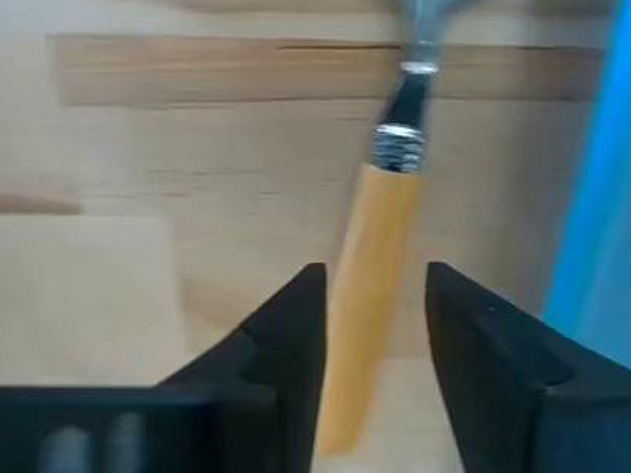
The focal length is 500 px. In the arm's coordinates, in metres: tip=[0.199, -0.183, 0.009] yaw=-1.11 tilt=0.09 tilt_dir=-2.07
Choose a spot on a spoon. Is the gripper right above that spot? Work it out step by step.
Spoon: at (378, 212)
Going straight down, the gripper lands at: (373, 246)
Error right in the picture ≈ 0.001 m
Error up in the picture ≈ 0.009 m
Picture right, in the arm's axes = (cos(yaw), sin(yaw)) = (cos(-1.11), sin(-1.11)) = (0.445, -0.896)
Picture up, in the arm's axes = (-sin(yaw), cos(yaw)) = (0.896, 0.445)
Move = error right · picture right + error up · picture up = 0.001 · (0.445, -0.896) + 0.009 · (0.896, 0.445) = (0.009, 0.003) m
New position = tip + move = (0.199, -0.183) + (0.009, 0.003) = (0.208, -0.180) m
Length of the move = √(0.009² + 0.003²) = 0.009 m
Lined up (within 0.02 m)? 0.009 < 0.02, so yes
